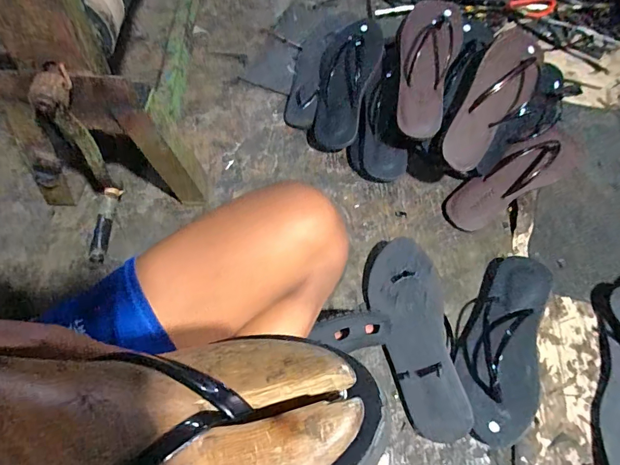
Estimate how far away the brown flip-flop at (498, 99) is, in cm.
60.6
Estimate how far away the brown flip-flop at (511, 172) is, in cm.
64.7
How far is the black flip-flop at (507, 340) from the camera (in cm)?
53.1
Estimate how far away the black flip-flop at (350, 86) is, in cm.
71.4
